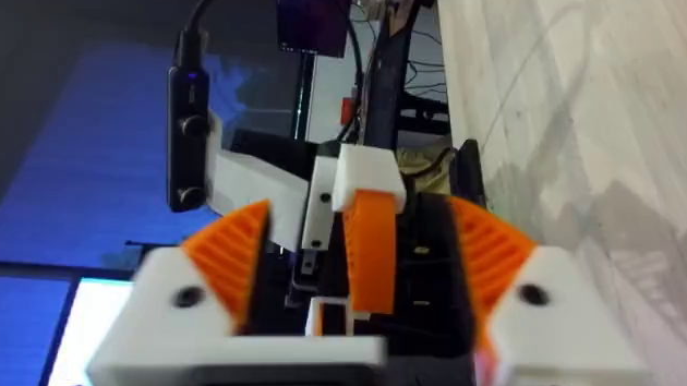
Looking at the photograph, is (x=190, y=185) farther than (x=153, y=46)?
No

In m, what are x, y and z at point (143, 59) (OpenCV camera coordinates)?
(-1.285, -0.861, 2.572)

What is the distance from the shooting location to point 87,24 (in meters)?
2.60

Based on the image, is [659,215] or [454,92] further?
[454,92]

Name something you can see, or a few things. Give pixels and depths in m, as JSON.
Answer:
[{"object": "orange wedge", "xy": [372, 252], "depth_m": 0.189}]

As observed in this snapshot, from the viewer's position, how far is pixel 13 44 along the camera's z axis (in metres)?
2.49

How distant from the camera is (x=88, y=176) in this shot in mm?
2302

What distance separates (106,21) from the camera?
2626 mm

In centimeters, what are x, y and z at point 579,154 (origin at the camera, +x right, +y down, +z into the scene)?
(17.4, -2.9, 29.1)

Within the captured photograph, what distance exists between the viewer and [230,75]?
7.942 ft

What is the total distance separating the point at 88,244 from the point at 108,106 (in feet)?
2.79

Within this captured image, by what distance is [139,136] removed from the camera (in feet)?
7.91

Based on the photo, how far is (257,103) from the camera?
237.7 cm

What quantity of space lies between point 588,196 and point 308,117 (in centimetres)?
210.2

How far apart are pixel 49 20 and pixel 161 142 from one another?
1143 millimetres

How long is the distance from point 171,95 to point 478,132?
13.43 inches

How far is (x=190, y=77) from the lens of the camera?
11.46 inches

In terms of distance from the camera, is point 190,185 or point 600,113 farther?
point 190,185
